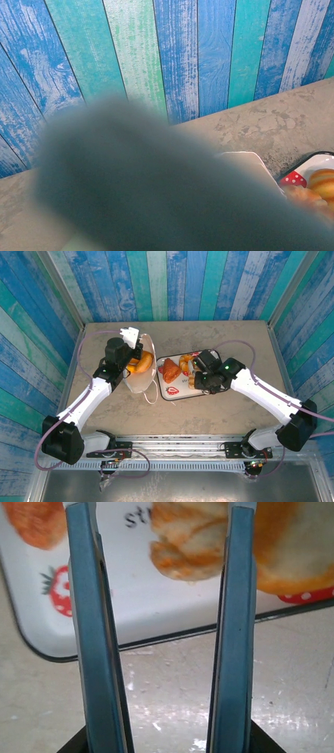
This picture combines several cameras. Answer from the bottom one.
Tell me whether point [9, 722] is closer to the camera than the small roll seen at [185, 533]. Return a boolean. false
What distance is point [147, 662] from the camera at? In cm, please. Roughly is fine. 26cm
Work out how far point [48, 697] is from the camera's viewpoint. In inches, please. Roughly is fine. 12in
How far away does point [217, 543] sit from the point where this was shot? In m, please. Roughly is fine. 0.19m
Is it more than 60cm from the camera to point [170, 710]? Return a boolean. false
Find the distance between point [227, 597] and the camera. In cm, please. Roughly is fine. 8cm
